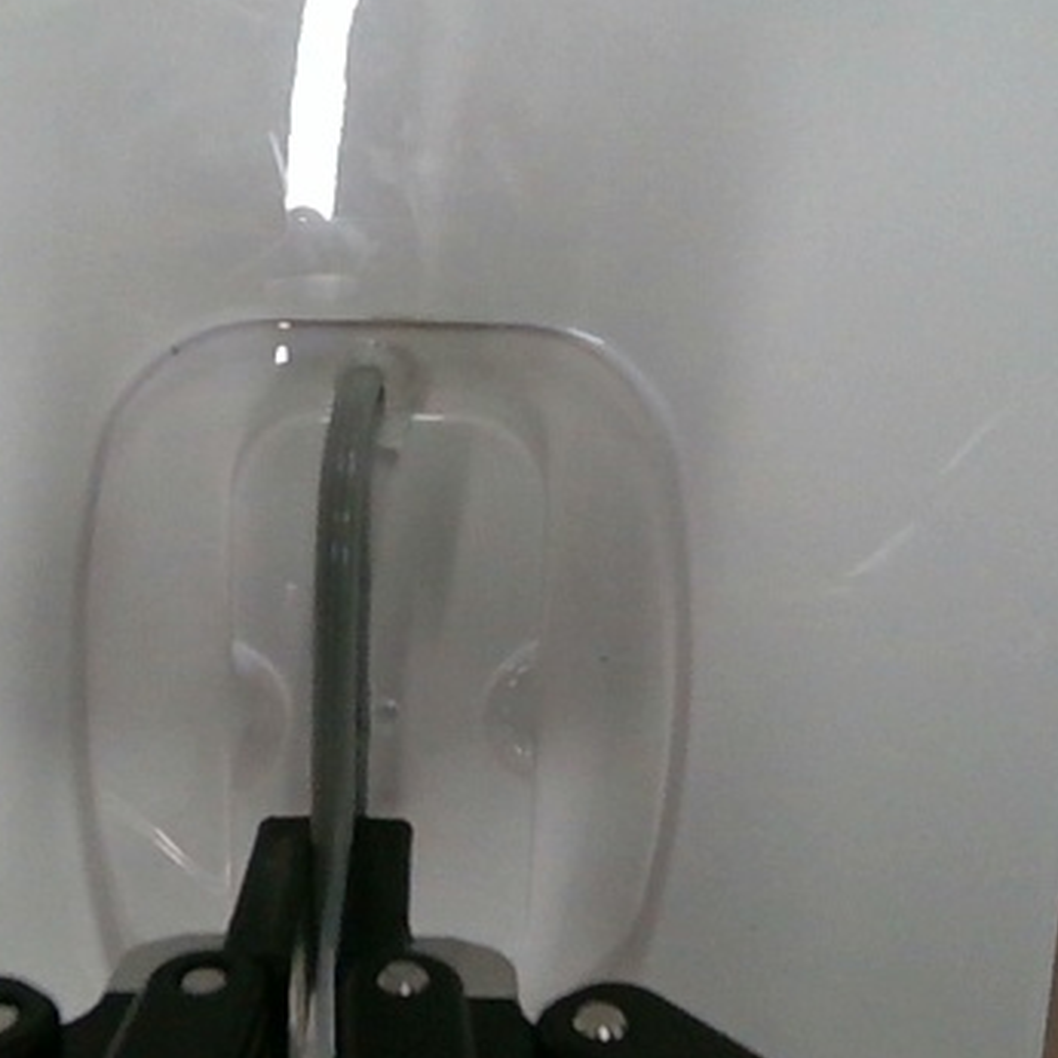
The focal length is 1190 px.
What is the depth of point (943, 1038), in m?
0.215
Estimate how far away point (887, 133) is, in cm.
18.6
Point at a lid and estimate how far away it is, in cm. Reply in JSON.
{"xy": [207, 584], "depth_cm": 19.2}
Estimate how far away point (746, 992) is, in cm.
20.7
